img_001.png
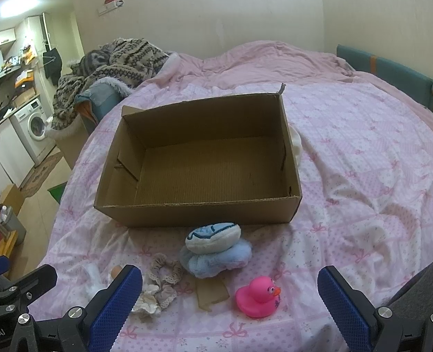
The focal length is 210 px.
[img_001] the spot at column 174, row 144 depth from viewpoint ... 43.4 centimetres
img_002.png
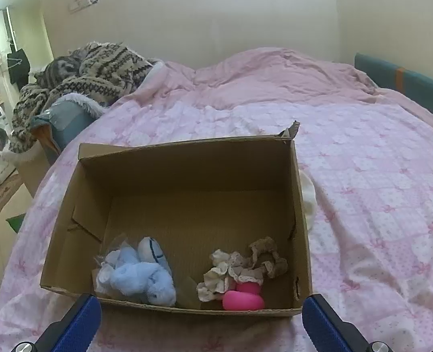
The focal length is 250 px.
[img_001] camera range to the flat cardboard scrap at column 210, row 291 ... 22.7 centimetres
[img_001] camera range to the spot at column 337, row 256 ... 23.5 centimetres
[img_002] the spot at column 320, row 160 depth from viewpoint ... 50.6 centimetres
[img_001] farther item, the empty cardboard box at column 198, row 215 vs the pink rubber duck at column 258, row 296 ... the empty cardboard box
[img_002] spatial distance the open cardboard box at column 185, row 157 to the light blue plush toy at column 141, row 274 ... 14.9 centimetres
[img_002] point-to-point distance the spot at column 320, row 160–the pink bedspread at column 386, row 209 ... 18.6 centimetres
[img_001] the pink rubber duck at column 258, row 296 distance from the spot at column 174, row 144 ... 33.6 centimetres
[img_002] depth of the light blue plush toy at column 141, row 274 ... 23.7 centimetres
